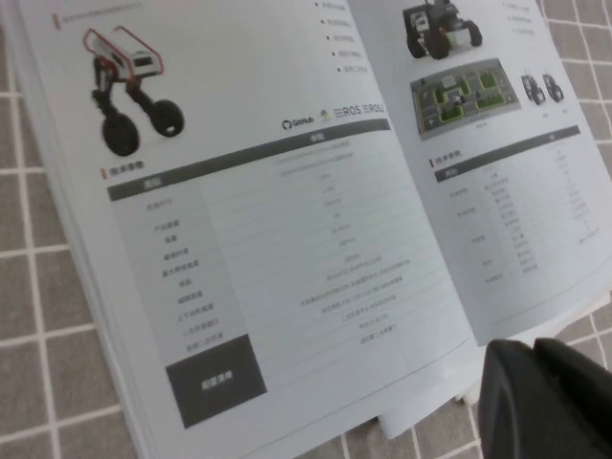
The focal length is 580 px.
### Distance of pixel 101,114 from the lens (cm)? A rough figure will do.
Around 31 centimetres

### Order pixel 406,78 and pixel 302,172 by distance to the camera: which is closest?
Pixel 302,172

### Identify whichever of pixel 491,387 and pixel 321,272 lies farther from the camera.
Pixel 321,272

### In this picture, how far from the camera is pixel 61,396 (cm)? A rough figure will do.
Around 27 centimetres

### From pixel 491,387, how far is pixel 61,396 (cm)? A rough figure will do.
Around 23 centimetres

